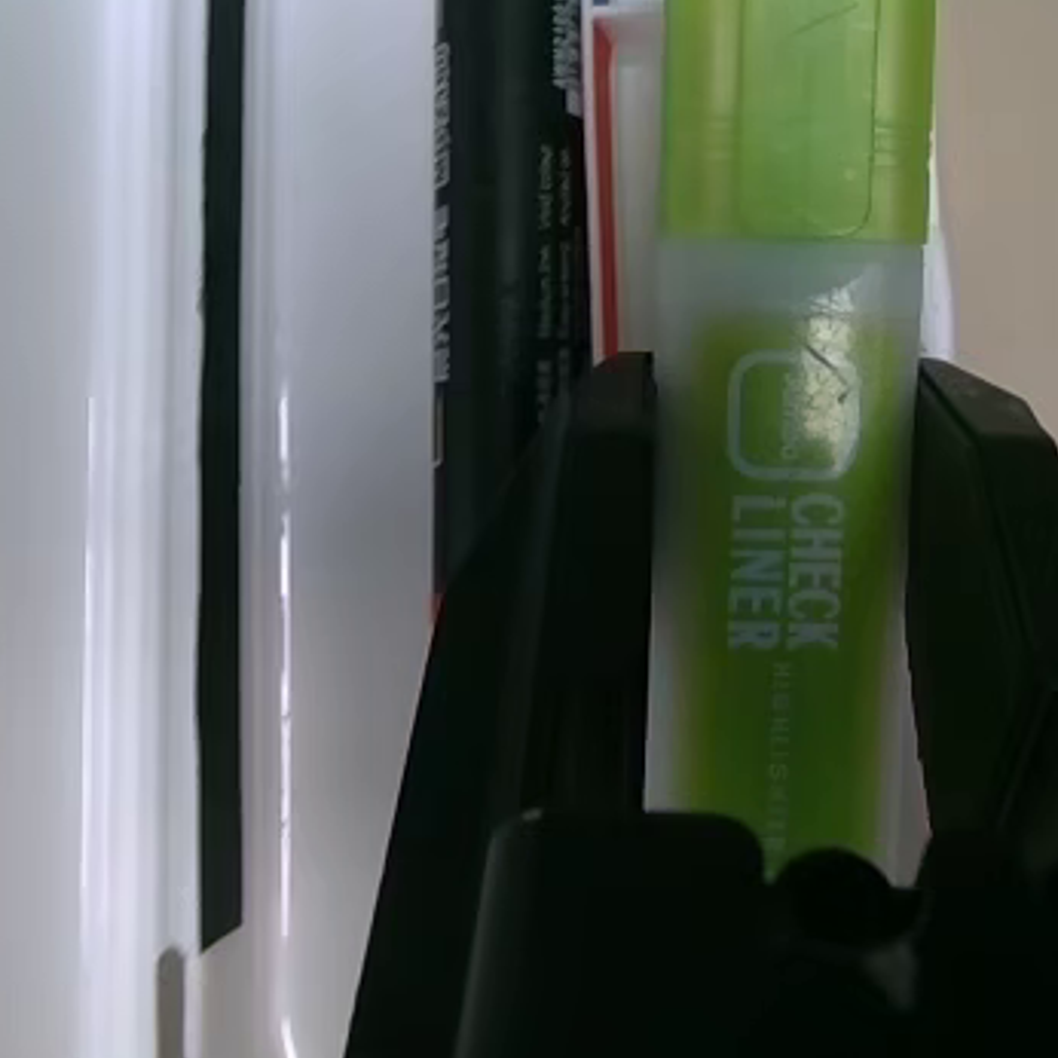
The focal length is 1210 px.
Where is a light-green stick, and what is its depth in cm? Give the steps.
Location: (796, 273)
Edge pixels: (655, 364), (915, 373)
Size in the image = √((915 − 655)² + (373 − 364)²) = 260 px
Real size ≈ 2.3 cm
Depth = focal length × real size ÷ size in the image = 1210 × 2.3 ÷ 260 = 10.7 cm
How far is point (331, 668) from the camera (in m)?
0.145
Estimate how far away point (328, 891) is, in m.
0.141
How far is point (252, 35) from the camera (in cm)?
15.5
